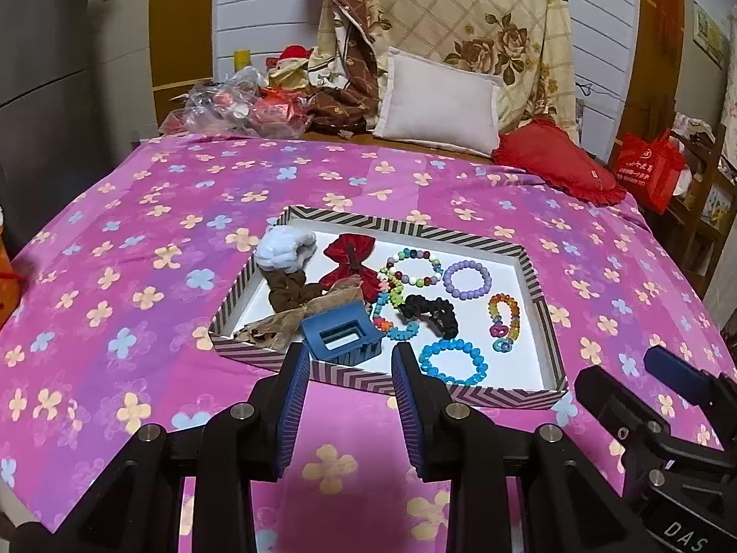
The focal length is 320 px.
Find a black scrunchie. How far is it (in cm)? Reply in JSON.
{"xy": [428, 311], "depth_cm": 30.6}
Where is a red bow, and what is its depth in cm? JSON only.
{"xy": [349, 262], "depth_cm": 36.0}
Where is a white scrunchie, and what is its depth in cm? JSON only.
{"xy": [282, 249], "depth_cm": 32.7}
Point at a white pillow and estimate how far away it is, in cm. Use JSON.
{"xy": [436, 103], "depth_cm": 87.1}
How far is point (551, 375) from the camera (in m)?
0.25
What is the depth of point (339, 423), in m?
0.24
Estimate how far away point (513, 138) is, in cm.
82.1
